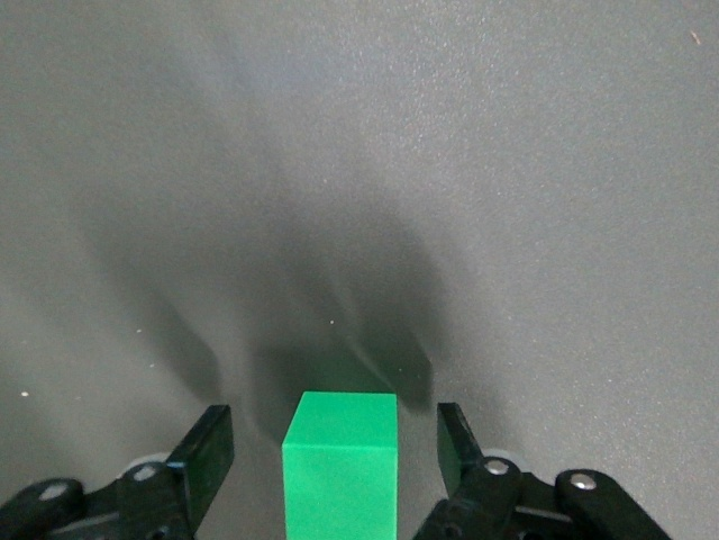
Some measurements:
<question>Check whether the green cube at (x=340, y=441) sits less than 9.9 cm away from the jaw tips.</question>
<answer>yes</answer>
